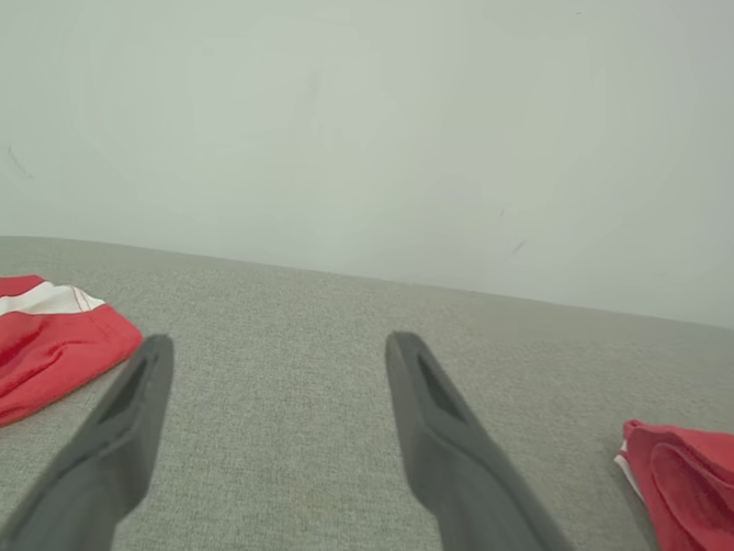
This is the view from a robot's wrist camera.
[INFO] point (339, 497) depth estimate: 9.0 inches
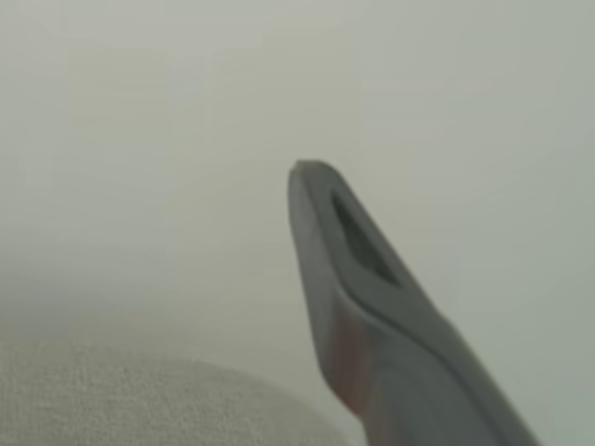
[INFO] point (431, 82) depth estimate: 17.0 inches
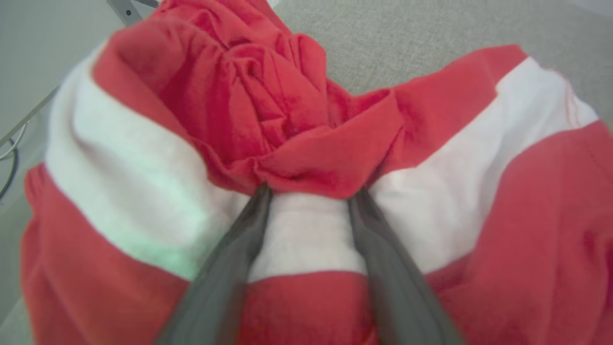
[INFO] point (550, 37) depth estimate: 4.5 inches
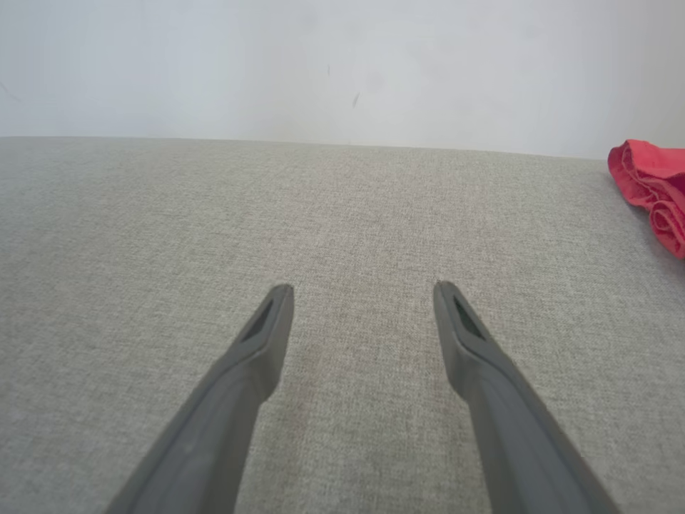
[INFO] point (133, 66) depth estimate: 20.6 inches
